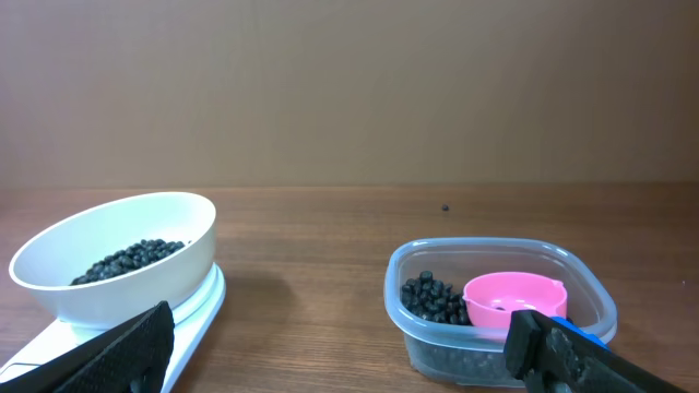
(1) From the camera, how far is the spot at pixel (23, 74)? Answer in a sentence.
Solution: As far as I can tell, the spot at pixel (23, 74) is 629 mm from the camera.
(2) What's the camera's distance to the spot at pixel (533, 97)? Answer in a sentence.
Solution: The camera sees the spot at pixel (533, 97) at a depth of 542 mm.
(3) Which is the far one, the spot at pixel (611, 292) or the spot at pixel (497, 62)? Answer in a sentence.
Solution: Of the two, the spot at pixel (611, 292) and the spot at pixel (497, 62), the farther is the spot at pixel (497, 62).
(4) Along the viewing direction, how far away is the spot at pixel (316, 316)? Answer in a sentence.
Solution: The spot at pixel (316, 316) is at a depth of 355 mm.
